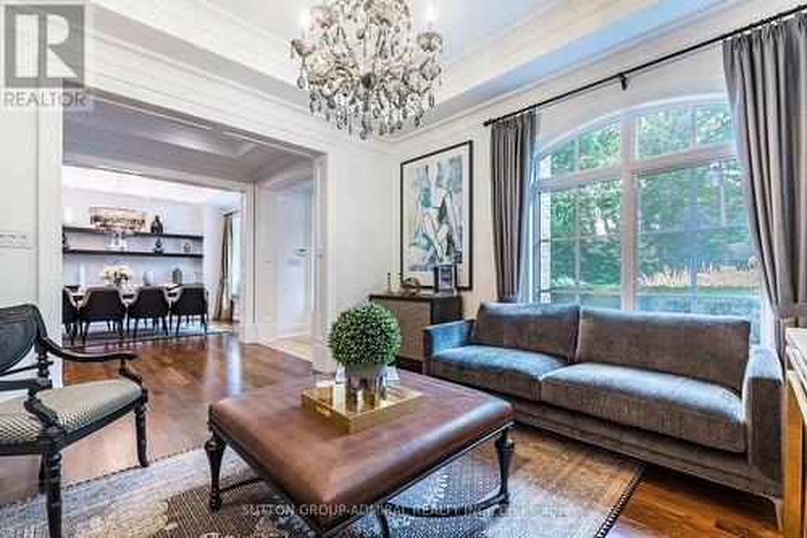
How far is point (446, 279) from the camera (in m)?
3.904
